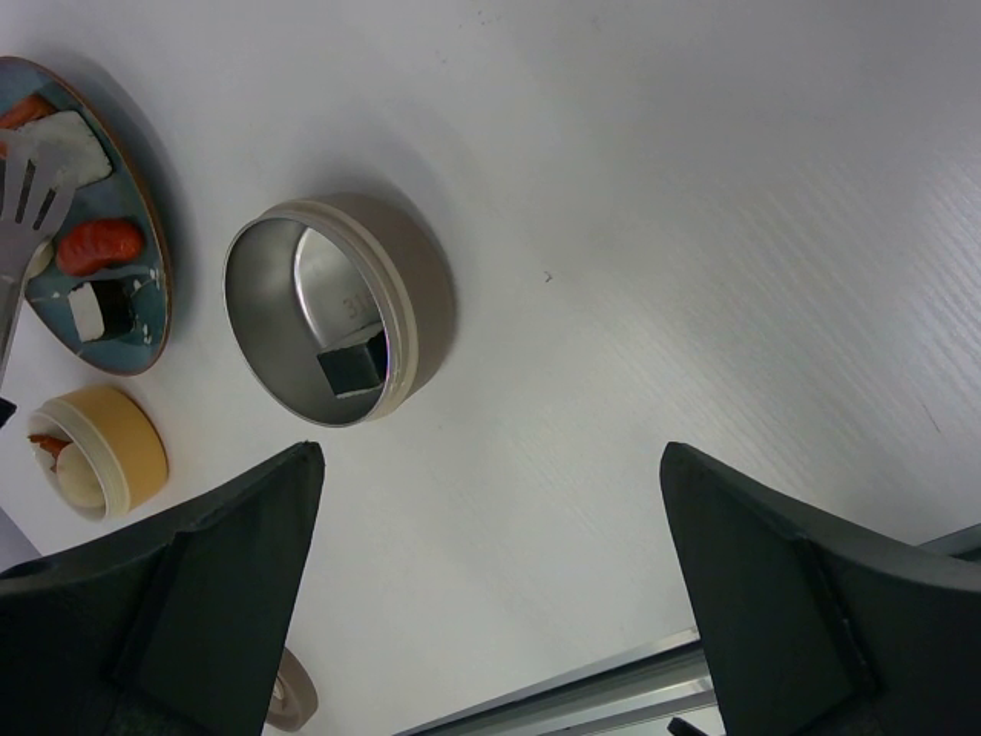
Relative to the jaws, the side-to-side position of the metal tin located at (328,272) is 3.7 inches left.
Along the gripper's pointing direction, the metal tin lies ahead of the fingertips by 7.2 inches.
